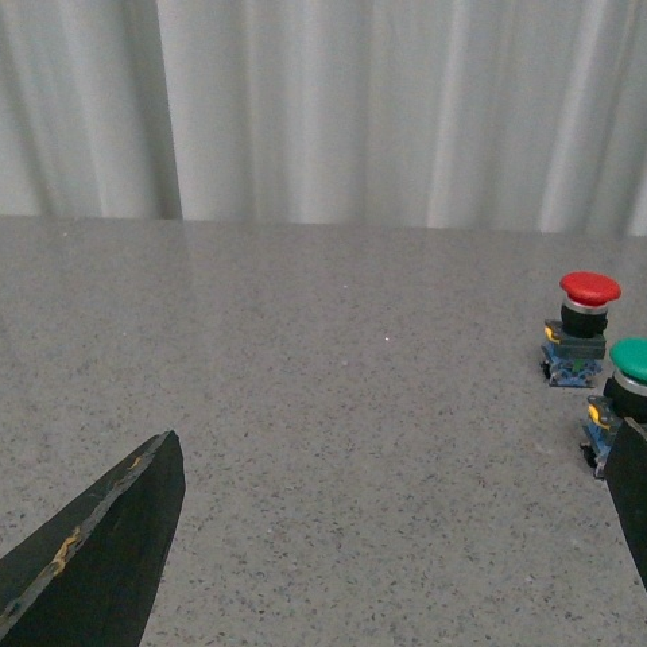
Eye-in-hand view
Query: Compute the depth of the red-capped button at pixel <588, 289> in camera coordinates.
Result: 34.9 cm.
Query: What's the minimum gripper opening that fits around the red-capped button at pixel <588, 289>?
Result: 3.6 cm.
